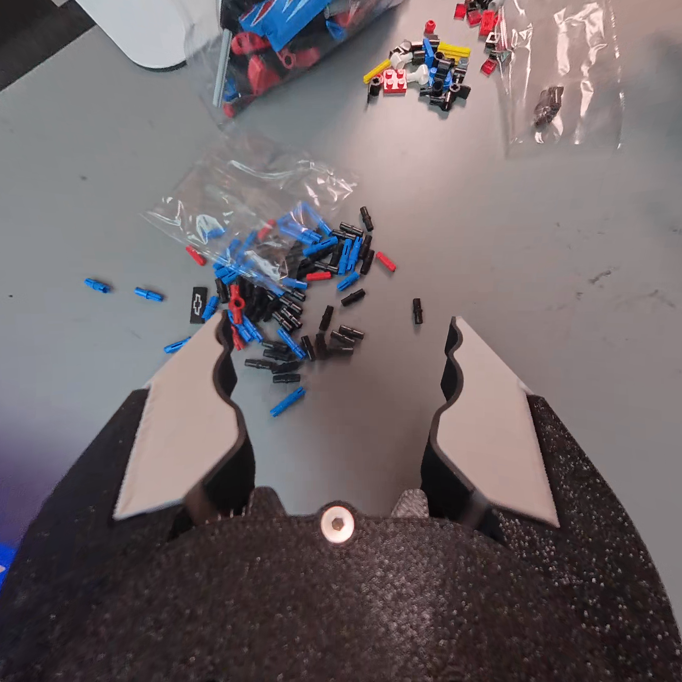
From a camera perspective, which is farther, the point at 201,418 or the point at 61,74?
the point at 61,74

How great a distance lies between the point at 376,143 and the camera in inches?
7.92

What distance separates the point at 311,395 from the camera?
17.6 centimetres

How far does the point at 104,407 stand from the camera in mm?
174

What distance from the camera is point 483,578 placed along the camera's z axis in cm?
4.5

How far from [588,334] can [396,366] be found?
0.403 ft

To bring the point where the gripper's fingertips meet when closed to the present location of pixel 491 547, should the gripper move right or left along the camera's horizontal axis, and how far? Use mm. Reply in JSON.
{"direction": "right", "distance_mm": 26}

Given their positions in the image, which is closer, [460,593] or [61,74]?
[460,593]

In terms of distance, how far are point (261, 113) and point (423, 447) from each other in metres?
0.244

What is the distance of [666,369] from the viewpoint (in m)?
0.177

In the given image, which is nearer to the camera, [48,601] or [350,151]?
[48,601]

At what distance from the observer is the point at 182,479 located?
0.063 metres

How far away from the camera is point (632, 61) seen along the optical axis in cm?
20.9

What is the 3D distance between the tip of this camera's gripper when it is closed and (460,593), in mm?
122

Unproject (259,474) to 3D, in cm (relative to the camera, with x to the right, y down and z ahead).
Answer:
(-2.0, 3.2, 6.9)

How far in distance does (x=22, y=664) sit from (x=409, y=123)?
274mm

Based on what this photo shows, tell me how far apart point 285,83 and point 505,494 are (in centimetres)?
27.5

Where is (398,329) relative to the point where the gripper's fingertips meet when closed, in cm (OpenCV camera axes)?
(3.6, 0.7, 2.9)

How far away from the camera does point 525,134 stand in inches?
7.93

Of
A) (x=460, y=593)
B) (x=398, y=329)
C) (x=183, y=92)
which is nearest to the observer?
(x=460, y=593)

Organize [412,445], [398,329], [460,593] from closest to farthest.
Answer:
1. [460,593]
2. [412,445]
3. [398,329]

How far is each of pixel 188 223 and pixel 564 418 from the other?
0.268m

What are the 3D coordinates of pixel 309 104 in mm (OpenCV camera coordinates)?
(-22, -170, 206)

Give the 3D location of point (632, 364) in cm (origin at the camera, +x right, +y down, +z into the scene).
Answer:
(18.1, 1.5, 17.7)

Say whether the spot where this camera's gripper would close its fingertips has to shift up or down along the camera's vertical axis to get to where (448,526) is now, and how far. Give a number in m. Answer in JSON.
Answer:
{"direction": "down", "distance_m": 0.048}

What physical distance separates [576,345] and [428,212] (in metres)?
0.127

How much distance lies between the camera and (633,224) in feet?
0.626
